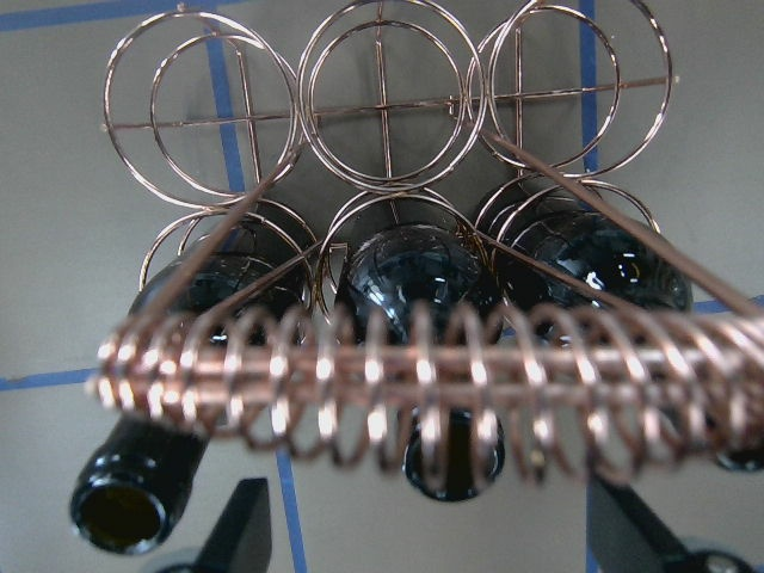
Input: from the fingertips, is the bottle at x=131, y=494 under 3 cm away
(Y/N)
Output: N
